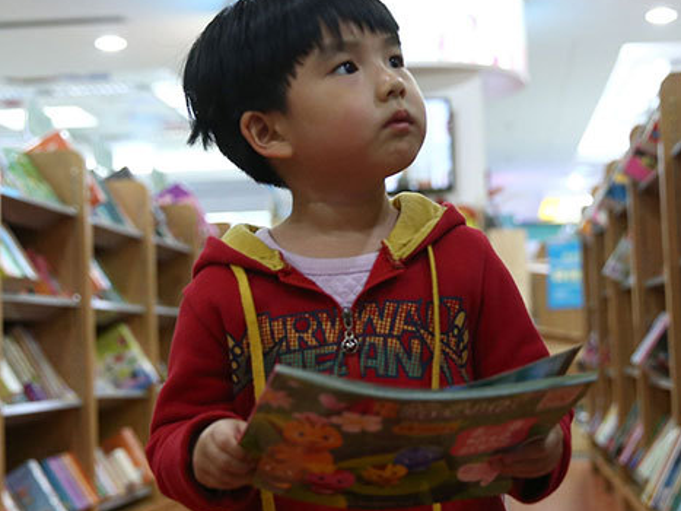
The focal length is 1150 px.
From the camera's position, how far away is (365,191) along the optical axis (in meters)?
1.30

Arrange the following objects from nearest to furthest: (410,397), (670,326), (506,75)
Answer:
(410,397), (670,326), (506,75)

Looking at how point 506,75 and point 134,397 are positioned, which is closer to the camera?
point 134,397

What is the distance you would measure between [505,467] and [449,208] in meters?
0.36

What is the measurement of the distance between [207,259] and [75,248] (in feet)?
12.2

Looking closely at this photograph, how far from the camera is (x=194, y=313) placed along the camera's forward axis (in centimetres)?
125

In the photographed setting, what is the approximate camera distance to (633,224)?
4950mm

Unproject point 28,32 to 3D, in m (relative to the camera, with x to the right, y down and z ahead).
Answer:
(-2.17, -1.55, 8.03)

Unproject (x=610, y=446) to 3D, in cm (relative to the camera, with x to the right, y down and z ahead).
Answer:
(151, 106, 640)

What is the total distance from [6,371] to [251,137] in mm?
3229

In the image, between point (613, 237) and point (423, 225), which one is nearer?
point (423, 225)

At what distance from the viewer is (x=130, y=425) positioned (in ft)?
18.8

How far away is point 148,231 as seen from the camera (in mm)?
5865

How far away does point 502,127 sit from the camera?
43.0 ft

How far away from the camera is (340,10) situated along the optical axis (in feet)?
4.13

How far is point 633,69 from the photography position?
10.4 meters

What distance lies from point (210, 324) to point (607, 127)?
12.5 meters

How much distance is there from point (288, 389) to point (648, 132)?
3.66 meters

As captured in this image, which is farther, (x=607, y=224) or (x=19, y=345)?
(x=607, y=224)

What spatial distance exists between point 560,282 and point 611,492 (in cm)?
473

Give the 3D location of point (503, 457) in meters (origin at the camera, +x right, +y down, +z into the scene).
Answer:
(0.15, 0.19, 1.08)

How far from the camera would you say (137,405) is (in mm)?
5745

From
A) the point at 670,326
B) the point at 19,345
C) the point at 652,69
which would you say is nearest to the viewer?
the point at 670,326
